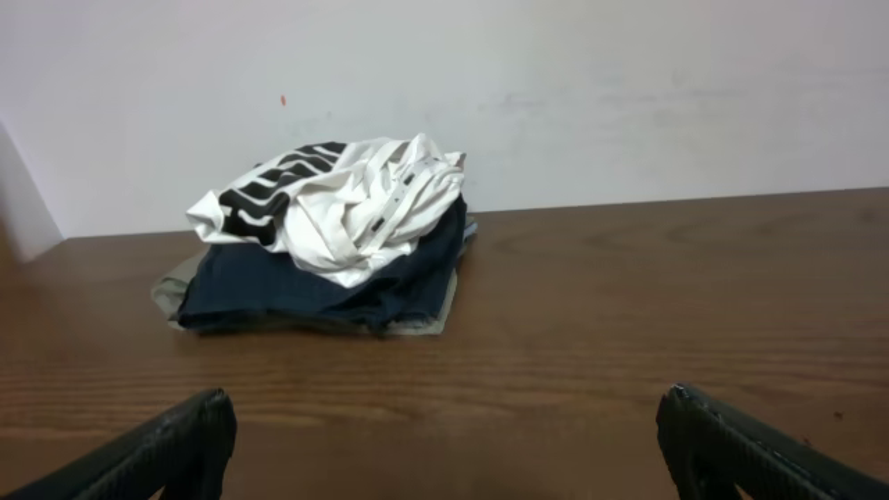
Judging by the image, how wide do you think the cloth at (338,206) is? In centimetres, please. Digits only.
23.6
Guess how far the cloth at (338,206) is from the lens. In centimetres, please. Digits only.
38.1
